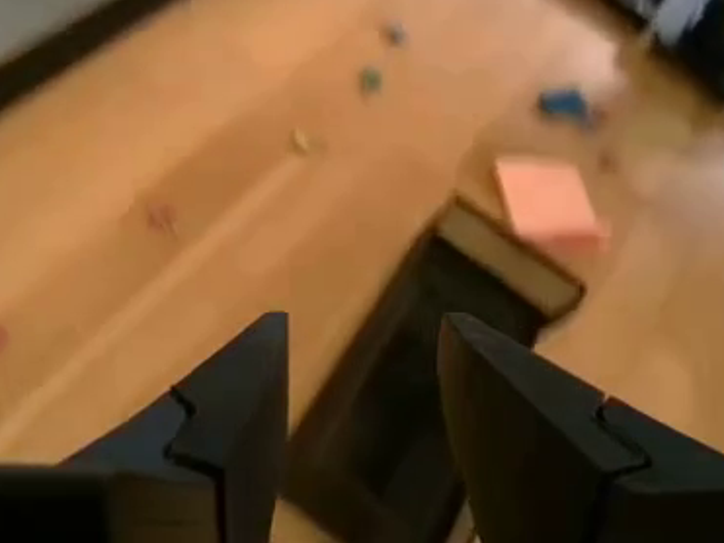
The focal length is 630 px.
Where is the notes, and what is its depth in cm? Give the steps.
Location: (549, 200)
Edges: (524, 157), (573, 257)
Span in the image = sqrt((573 - 524)^2 + (257 - 157)^2) = 111 px
Real span ≈ 8.7 cm
Distance = focal length * real span / span in the image = 630 * 8.7 / 111 = 49.4 cm
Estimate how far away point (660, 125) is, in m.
0.576
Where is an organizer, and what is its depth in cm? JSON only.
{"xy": [422, 366], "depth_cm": 39.9}
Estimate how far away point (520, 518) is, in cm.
7.6
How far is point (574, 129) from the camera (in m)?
0.541
